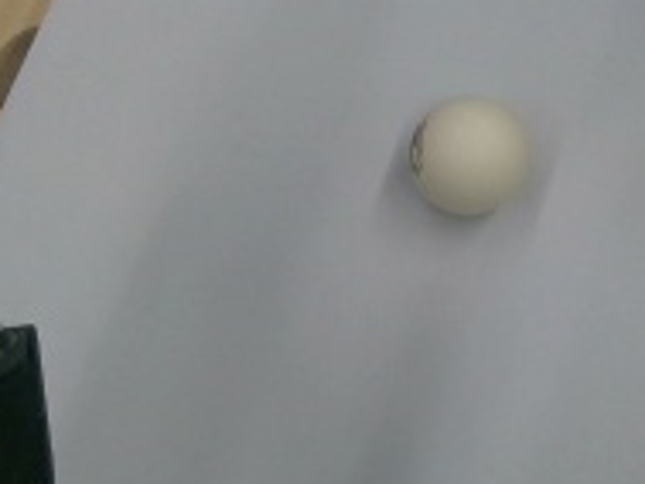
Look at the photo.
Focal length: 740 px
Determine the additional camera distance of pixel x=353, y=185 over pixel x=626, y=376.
Pixel x=353, y=185 is farther by 1.8 inches.
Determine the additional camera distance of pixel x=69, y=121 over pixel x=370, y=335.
Pixel x=69, y=121 is farther by 2.5 inches.
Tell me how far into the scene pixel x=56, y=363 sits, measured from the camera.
I'd say 11.5 inches.
